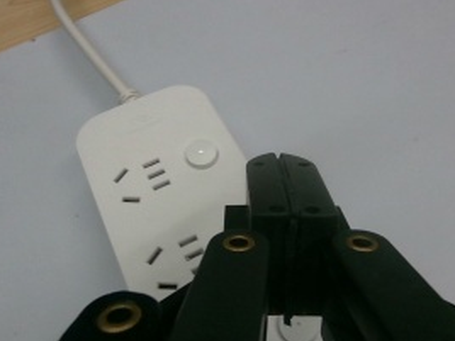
Not the length, the width: how wide is the round button located at x=202, y=151, in metres? Leave out the unit. -> 0.015
Where along the depth axis is the white power strip located at x=160, y=153, counting from the camera, in metres? Leave out the unit. -> 0.168
